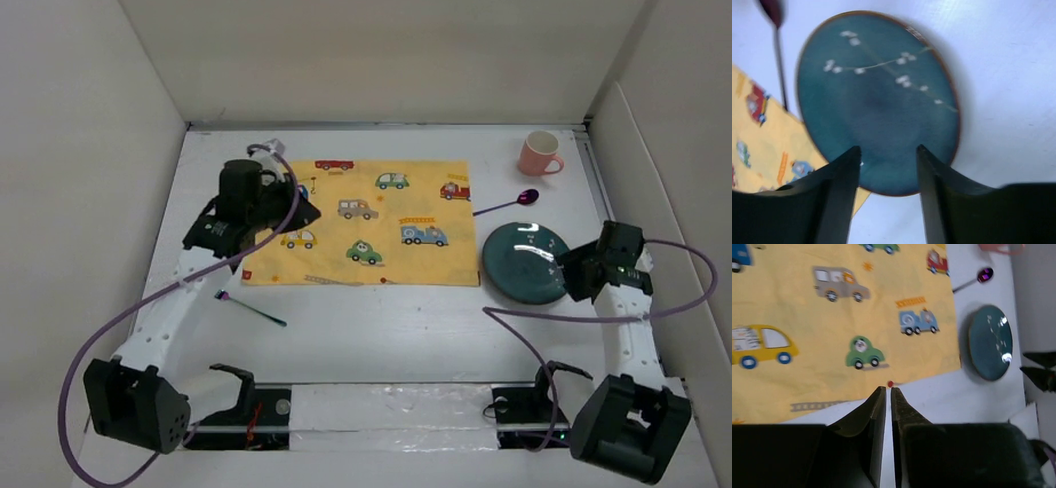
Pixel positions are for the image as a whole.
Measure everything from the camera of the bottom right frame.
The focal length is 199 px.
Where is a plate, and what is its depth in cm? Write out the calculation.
Pixel: (990, 343)
Edge pixels: (990, 305), (990, 380)
Span in pixels = 380 - 305 = 75 px
True span ≈ 21.5 cm
Distance = focal length · true span / span in pixels = 199 · 21.5 / 75 = 57.0 cm
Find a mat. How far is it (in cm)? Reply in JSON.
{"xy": [833, 321], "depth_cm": 33.7}
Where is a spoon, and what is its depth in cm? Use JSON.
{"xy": [983, 275], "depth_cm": 56.4}
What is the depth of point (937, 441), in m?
0.032
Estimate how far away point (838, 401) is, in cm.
34.5
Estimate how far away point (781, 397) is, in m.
0.293
